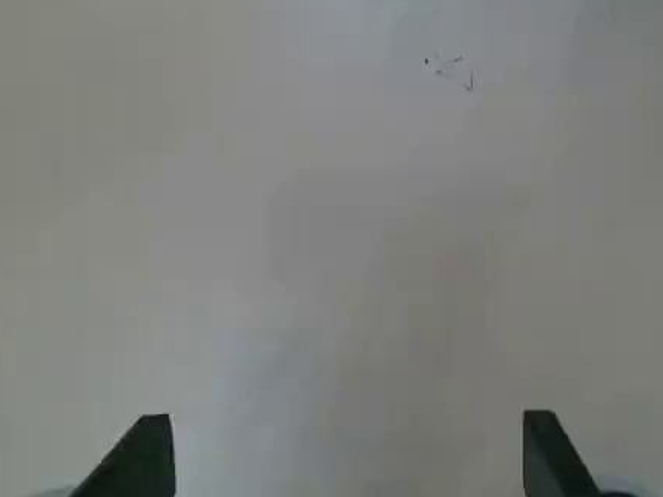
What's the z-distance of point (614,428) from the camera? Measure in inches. 14.7 inches
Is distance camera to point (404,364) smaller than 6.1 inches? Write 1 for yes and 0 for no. 0
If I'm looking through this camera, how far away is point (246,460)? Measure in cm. 39.5 centimeters
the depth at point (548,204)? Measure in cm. 34.2 centimeters
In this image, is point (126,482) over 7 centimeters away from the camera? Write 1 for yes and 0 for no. 1
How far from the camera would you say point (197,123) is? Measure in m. 0.346 meters
